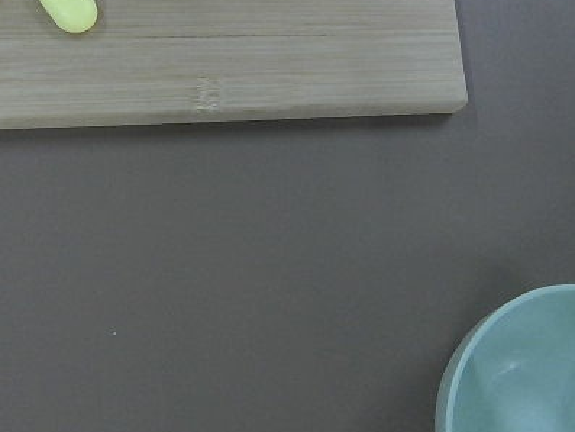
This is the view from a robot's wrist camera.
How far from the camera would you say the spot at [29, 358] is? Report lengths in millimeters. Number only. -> 324
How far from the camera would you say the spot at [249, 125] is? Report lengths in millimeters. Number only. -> 361
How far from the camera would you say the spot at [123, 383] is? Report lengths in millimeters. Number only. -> 330
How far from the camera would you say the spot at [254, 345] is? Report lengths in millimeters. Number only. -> 345
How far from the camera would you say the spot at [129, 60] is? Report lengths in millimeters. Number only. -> 338
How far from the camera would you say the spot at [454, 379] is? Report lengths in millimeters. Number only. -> 305
